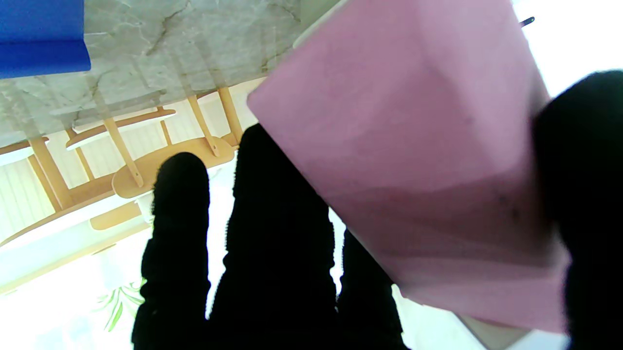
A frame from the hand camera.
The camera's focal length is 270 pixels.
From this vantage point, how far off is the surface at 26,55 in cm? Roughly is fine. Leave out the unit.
16
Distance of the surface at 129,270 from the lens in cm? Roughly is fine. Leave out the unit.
36
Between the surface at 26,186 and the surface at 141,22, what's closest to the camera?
surface at 141,22
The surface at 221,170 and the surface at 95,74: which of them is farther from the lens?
surface at 221,170
